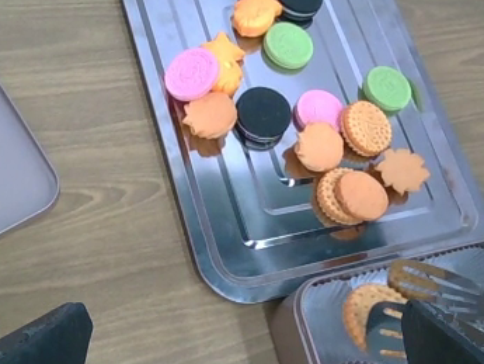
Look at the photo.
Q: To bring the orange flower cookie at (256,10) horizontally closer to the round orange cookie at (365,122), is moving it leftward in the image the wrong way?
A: yes
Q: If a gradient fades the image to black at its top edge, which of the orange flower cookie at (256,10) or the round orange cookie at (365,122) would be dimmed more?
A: the orange flower cookie
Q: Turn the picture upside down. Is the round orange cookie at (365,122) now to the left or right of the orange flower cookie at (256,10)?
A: left
